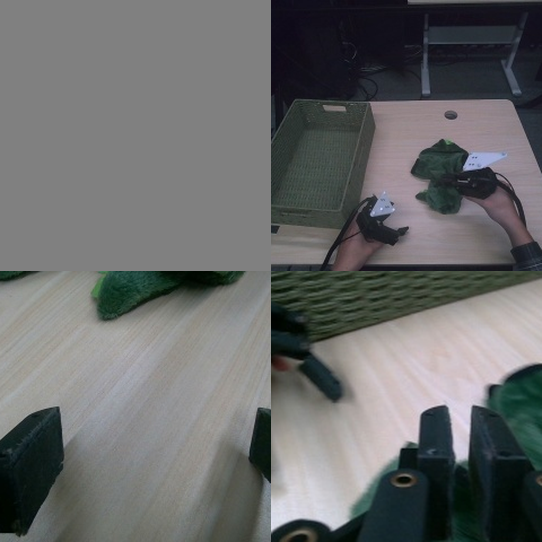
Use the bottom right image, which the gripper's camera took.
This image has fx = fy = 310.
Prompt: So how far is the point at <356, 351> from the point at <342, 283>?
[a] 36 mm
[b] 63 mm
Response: b

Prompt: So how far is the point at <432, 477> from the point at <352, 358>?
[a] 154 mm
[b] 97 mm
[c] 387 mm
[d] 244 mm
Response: d

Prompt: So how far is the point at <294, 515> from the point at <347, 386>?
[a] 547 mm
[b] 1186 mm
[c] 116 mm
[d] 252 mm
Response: c

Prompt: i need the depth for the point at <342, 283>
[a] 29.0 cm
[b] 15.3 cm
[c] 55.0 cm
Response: a

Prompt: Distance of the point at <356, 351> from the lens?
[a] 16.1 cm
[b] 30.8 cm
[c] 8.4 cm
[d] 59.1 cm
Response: b

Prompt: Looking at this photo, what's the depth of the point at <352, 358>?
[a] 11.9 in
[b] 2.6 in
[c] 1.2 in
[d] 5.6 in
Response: a

